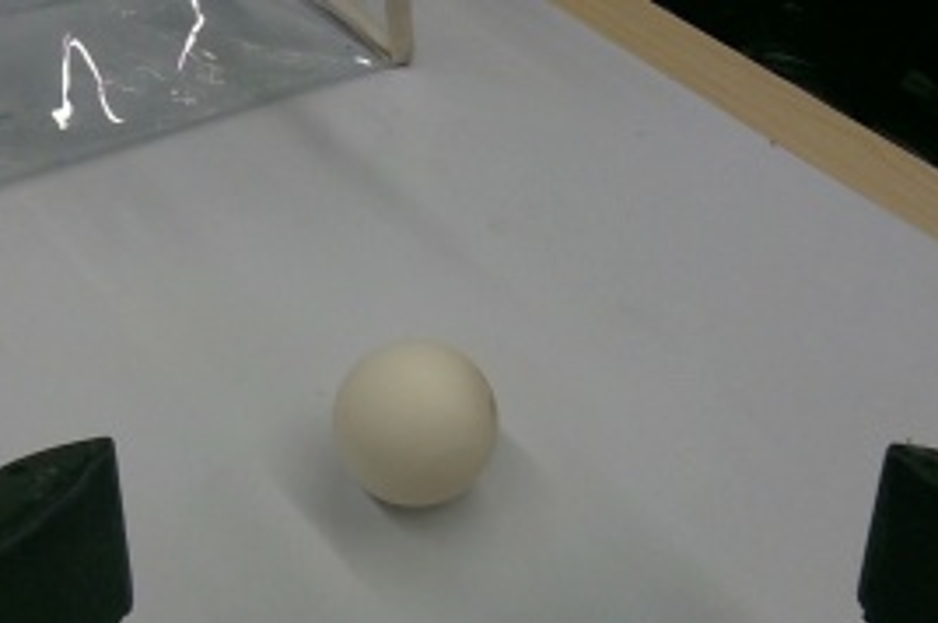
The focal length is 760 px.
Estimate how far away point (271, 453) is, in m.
0.198
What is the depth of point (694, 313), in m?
0.250
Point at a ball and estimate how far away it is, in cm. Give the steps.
Pixel: (418, 425)
Edges: (334, 423), (498, 423)
Apparent span = 498 - 334 = 164 px
Actual span ≈ 3.8 cm
Distance from the camera = focal length × actual span / apparent span = 760 × 3.8 / 164 = 17.6 cm
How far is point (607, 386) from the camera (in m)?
0.226
